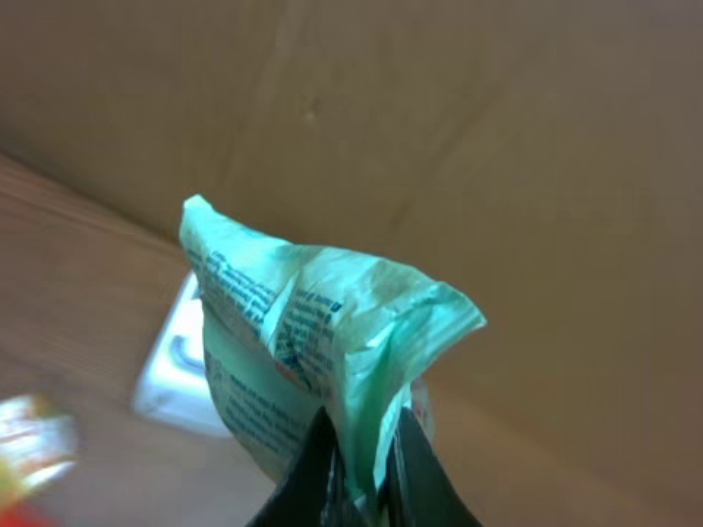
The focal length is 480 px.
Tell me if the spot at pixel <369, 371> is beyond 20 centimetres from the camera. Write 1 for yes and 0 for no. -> 0
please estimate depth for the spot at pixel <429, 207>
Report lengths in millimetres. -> 398
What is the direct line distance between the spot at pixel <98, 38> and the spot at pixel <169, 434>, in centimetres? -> 32.6
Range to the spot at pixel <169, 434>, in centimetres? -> 40.6
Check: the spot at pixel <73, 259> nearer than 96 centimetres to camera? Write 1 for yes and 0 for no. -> 1
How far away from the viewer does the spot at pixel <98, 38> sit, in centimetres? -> 37.6
